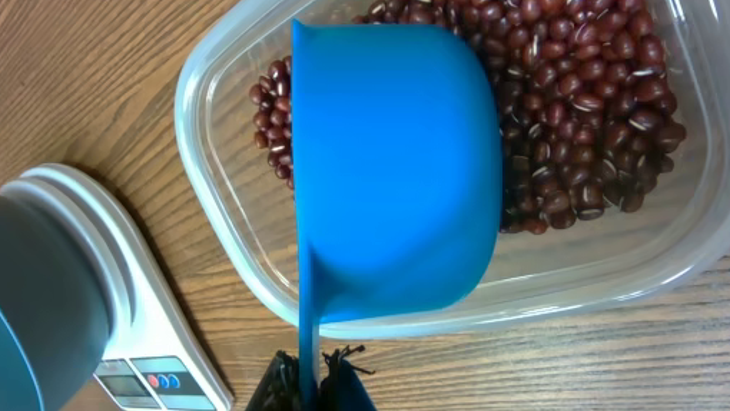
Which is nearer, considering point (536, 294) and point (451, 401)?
point (536, 294)

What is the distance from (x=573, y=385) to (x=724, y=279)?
0.08m

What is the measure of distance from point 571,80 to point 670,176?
0.139 feet

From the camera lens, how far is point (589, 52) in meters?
0.14

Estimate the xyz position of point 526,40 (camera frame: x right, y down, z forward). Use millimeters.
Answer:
(47, -49, 142)

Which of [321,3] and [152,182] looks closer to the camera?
[321,3]

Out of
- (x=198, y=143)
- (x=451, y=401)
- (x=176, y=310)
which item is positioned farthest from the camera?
(x=176, y=310)

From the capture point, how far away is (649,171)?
132 mm

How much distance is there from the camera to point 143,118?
273mm

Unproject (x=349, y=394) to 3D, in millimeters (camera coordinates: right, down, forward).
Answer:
(-3, 30, 73)

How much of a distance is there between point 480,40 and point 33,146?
349 millimetres

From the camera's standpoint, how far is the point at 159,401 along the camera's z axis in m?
0.36

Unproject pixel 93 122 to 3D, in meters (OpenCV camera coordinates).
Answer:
(-0.183, -0.056, 0.296)

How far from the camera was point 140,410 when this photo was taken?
38.7cm

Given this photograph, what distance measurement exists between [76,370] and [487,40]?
292 mm

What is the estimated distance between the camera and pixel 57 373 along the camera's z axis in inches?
9.91

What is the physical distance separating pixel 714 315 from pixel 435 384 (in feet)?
0.42

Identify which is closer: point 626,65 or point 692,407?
point 626,65

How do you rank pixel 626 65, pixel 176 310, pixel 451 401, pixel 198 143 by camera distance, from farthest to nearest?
pixel 176 310, pixel 451 401, pixel 198 143, pixel 626 65

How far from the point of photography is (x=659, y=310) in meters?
0.19

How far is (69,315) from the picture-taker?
0.847ft

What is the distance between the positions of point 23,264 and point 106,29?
0.470 feet

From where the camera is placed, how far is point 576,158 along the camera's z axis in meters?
0.14
